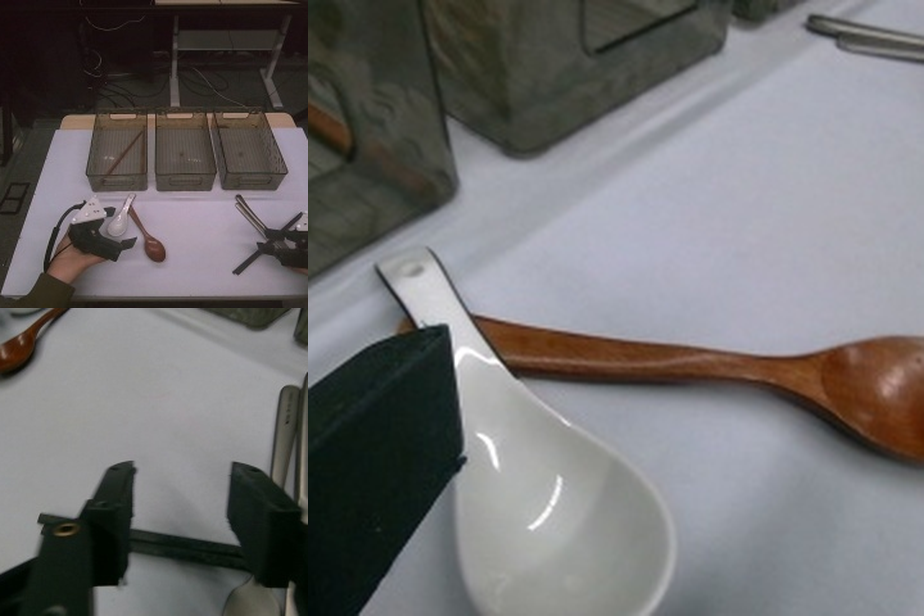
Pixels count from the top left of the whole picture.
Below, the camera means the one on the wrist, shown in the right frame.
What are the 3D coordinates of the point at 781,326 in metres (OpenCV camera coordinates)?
(0.054, 0.006, 0.178)

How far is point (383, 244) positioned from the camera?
193 mm

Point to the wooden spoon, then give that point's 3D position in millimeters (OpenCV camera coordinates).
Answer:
(801,381), at (52, 21, 152)

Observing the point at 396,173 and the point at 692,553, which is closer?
the point at 692,553

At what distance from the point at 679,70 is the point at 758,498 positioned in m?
0.211

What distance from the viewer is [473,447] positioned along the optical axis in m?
0.136

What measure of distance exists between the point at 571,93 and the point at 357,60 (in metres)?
0.086

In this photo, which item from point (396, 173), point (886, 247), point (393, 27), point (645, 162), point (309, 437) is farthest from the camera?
point (645, 162)

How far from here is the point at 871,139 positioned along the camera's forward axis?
9.85 inches

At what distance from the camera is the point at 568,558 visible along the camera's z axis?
122mm

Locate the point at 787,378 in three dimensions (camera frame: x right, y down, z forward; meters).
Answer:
(0.048, 0.020, 0.152)

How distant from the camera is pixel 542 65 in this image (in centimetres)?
20.3

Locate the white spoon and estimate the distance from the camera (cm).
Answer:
(545, 498), 13.2 cm

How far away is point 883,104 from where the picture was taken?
272 mm

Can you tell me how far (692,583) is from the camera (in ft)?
0.422

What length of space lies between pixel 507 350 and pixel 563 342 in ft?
0.052

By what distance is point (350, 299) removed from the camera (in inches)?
7.03

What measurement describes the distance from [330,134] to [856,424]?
0.213 metres

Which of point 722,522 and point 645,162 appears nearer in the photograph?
point 722,522
